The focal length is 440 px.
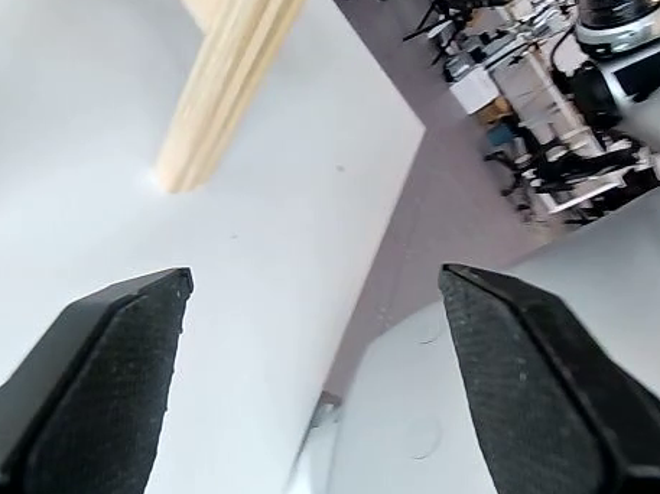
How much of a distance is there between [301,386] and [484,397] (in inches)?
9.02

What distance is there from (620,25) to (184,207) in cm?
32.8

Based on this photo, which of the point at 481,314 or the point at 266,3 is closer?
the point at 481,314

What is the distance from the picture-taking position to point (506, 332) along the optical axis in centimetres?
7.3

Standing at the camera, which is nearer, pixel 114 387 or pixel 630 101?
pixel 114 387

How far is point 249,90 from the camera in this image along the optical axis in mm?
246

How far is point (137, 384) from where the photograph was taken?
74 millimetres

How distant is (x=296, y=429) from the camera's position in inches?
10.96

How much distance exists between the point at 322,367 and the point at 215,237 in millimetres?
122

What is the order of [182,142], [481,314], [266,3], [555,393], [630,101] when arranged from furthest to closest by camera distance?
[630,101], [182,142], [266,3], [481,314], [555,393]

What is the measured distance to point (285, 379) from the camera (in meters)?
0.289

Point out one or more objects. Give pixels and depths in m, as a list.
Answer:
- leg (246,33): 0.216 m

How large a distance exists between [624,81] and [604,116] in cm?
3.2

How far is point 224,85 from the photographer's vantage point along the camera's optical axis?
0.237m

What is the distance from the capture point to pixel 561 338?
2.59 inches

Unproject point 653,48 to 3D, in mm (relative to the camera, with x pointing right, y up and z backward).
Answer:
(228, 141, -324)

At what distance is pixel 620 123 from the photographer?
1.172 feet

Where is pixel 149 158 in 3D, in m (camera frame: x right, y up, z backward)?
(-0.119, 0.059, -0.281)
